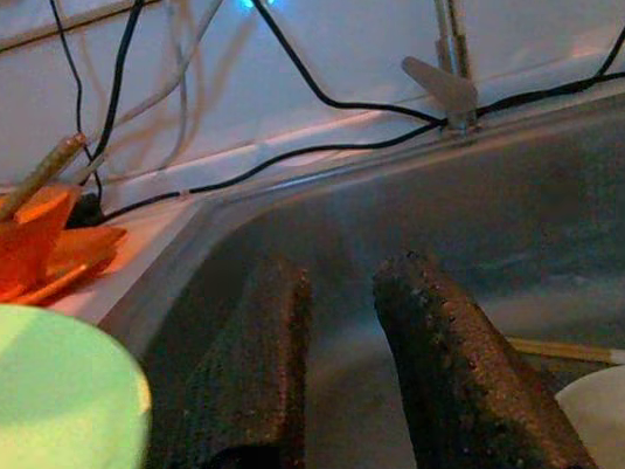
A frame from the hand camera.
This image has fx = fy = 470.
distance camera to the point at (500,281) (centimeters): 44
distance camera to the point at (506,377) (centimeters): 6
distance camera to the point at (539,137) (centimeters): 40
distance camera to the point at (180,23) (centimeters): 46
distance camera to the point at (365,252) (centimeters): 43
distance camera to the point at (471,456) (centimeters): 6
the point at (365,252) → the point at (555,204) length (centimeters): 18
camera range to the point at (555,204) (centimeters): 42
